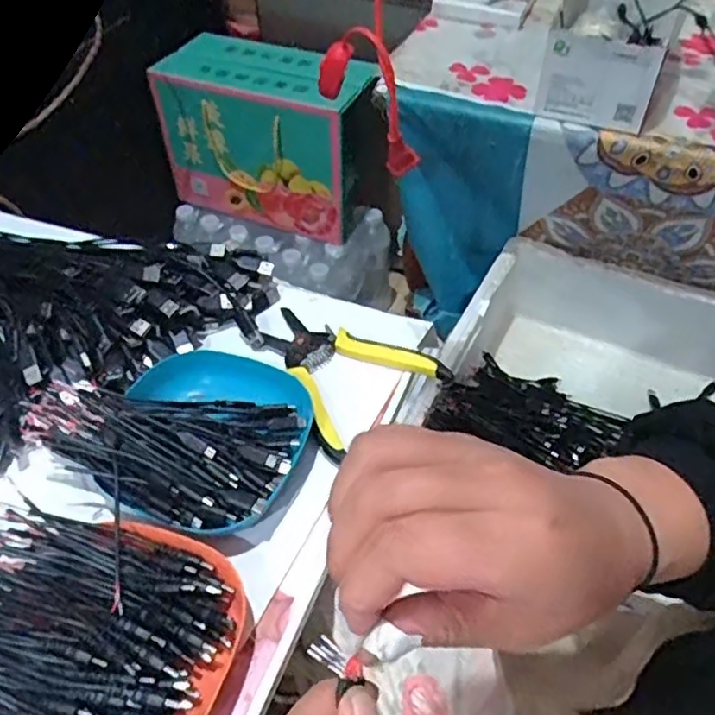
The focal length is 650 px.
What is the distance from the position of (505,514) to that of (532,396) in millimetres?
583

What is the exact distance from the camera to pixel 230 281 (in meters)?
0.540

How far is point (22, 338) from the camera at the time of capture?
1.685 ft

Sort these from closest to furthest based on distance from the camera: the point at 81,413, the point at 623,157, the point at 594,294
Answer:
1. the point at 81,413
2. the point at 623,157
3. the point at 594,294

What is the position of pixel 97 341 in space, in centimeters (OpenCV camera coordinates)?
(-20.2, -1.2, 50.1)

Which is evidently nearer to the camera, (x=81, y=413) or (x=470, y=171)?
(x=81, y=413)

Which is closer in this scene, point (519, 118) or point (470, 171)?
point (519, 118)

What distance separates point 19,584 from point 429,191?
26.68 inches

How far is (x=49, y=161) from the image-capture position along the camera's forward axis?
1.050 m

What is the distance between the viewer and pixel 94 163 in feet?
3.508

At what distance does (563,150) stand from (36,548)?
66.0 centimetres

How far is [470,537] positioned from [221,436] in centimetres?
27.8

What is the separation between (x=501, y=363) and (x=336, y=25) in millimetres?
564

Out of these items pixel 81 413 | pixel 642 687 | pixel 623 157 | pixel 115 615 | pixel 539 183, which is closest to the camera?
pixel 642 687

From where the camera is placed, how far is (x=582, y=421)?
75.2 centimetres

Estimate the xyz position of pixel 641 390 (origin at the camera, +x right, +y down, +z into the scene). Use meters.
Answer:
(0.409, 0.048, 0.930)

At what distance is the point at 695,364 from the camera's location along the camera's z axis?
3.052 ft

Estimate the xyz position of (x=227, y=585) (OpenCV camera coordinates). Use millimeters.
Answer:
(-78, 137, 386)

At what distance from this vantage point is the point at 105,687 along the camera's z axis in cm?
33.5

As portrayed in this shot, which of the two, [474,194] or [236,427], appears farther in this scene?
[474,194]

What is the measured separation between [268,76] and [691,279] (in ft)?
2.145

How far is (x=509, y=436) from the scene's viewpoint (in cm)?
73.5

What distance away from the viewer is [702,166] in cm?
70.4
